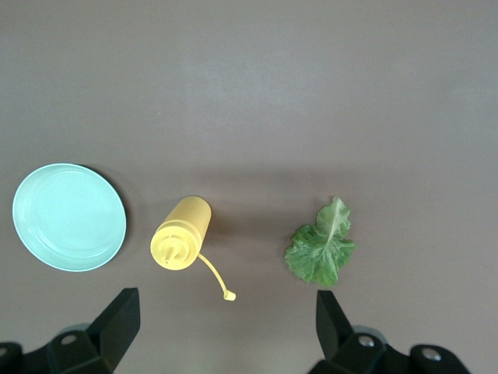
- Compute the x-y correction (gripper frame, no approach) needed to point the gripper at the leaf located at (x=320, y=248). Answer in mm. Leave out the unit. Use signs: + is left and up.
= (-141, -93)
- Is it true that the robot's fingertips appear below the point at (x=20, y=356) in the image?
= no
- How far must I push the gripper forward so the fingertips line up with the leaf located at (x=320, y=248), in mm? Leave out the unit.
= 370
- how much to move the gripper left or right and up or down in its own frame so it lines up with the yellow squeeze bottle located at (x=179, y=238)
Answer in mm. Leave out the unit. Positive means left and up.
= (78, -28)
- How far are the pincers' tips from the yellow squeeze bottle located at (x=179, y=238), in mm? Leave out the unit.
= 231
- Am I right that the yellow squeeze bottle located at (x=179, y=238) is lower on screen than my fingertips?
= no
